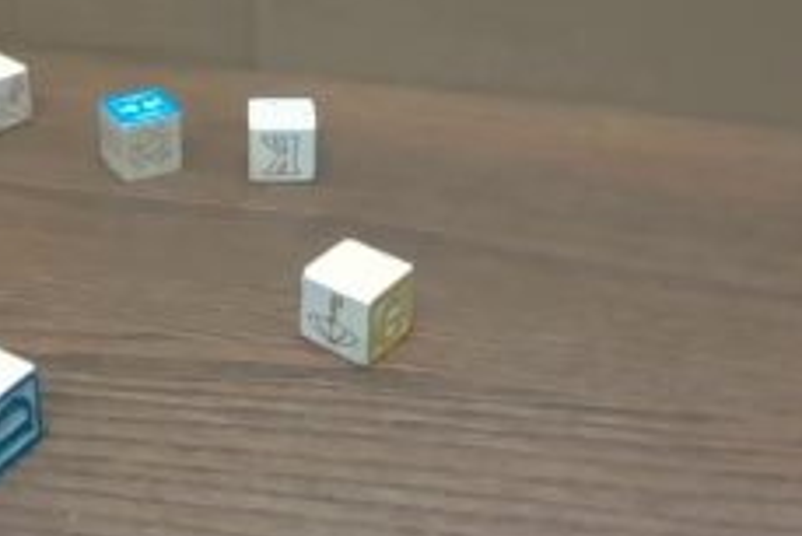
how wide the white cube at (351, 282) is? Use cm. approx. 3.9 centimetres
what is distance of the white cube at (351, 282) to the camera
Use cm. approx. 40.6 centimetres
